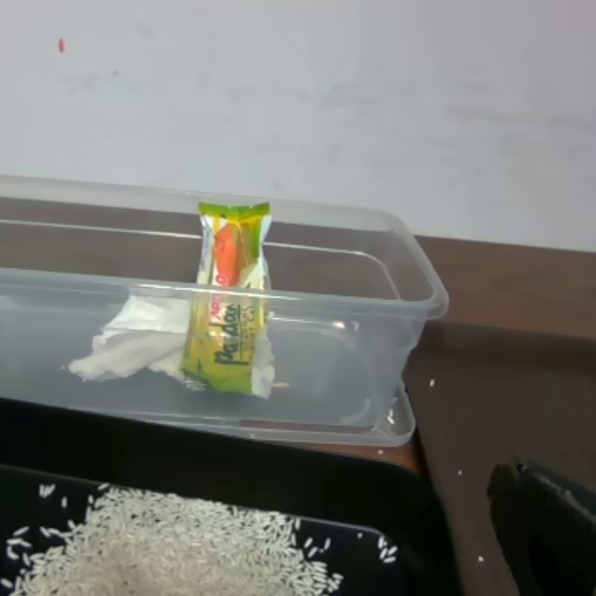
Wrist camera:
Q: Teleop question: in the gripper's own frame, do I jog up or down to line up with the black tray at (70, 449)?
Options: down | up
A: down
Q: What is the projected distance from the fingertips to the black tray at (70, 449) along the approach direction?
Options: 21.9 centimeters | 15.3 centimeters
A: 15.3 centimeters
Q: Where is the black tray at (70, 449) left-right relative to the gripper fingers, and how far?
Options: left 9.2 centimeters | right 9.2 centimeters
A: left 9.2 centimeters
